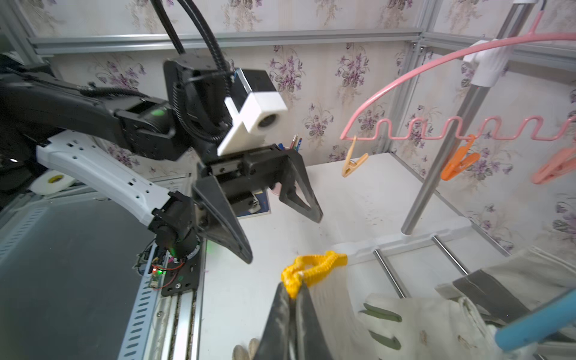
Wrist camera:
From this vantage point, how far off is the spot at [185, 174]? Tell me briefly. The depth of the spot at [185, 174] is 724 mm.
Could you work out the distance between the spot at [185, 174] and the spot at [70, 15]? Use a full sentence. The actual distance between the spot at [185, 174] and the spot at [70, 15] is close to 440 mm.
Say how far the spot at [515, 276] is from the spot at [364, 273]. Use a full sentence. The spot at [515, 276] and the spot at [364, 273] sit about 238 mm from each other.
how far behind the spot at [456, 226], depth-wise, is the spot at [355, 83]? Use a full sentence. The spot at [355, 83] is more remote from the camera than the spot at [456, 226] by 204 mm.
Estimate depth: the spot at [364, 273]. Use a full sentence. As far as I can tell, the spot at [364, 273] is 457 mm from the camera.
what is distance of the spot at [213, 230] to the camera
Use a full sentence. The camera is separated from the spot at [213, 230] by 201 mm.
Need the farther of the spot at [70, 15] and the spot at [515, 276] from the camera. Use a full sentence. Of the two, the spot at [70, 15] and the spot at [515, 276], the farther is the spot at [70, 15].
